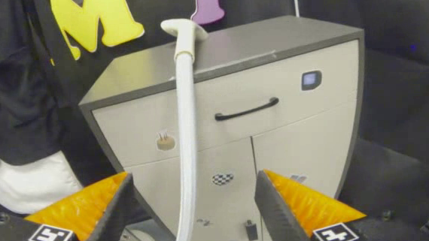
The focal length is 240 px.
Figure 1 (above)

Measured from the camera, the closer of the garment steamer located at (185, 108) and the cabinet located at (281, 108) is the garment steamer.
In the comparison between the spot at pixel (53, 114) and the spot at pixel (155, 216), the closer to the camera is the spot at pixel (53, 114).
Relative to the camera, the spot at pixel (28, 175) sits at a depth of forty-one centimetres.
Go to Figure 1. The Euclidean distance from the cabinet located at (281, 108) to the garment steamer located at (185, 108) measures seventeen centimetres.
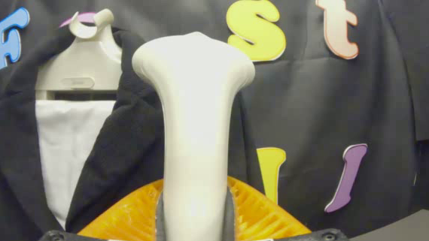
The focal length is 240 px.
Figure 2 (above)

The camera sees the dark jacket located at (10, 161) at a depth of twenty-one centimetres.
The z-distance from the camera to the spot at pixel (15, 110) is twenty-three centimetres.
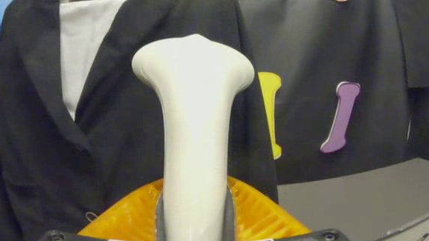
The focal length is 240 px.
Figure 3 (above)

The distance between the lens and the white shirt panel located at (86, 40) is twenty-eight centimetres.
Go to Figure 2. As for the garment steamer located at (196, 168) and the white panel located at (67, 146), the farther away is the white panel.
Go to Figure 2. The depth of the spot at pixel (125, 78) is twenty-six centimetres.
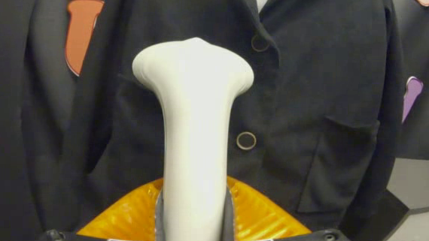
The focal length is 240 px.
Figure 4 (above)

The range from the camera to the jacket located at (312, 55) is twenty-seven centimetres.
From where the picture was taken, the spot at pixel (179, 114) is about thirteen centimetres away.
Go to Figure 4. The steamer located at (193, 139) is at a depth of thirteen centimetres.
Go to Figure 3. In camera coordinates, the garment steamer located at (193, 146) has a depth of twelve centimetres.
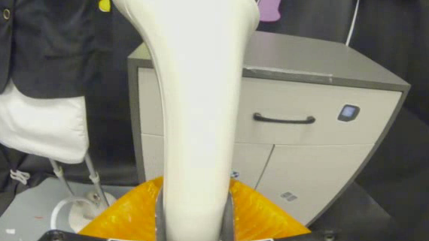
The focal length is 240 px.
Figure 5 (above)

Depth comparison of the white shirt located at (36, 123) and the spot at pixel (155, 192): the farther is the white shirt located at (36, 123).
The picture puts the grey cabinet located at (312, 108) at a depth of forty centimetres.
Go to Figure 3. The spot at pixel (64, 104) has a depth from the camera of twenty-six centimetres.
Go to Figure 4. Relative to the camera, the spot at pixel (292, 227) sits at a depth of nine centimetres.
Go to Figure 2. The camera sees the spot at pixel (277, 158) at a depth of seventy centimetres.
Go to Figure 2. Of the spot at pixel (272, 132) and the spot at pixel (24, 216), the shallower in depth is the spot at pixel (24, 216).
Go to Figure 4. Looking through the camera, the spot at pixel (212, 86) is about fourteen centimetres away.
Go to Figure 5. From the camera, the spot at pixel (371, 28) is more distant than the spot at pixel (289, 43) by eighteen centimetres.
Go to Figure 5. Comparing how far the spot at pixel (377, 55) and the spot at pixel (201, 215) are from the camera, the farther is the spot at pixel (377, 55).
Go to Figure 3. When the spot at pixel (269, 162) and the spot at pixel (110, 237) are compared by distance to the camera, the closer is the spot at pixel (110, 237).
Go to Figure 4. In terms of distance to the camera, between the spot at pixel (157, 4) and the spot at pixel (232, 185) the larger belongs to the spot at pixel (157, 4).
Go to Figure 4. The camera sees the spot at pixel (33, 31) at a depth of fifty-five centimetres.
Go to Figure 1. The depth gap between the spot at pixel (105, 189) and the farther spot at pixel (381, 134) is sixty-five centimetres.
